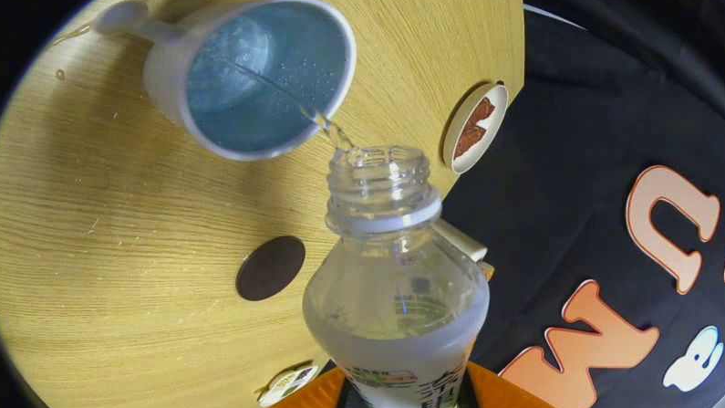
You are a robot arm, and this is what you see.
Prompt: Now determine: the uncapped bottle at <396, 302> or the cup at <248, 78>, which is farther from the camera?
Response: That would be the cup.

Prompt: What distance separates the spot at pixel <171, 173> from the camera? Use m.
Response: Maybe 0.212 m.

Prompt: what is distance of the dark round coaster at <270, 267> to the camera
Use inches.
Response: Depth: 14.8 in.

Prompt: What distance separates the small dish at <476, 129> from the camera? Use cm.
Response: It's about 54.4 cm away.

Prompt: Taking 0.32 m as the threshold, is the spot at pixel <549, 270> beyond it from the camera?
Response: Yes.

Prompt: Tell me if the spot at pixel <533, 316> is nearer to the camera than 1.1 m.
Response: Yes.

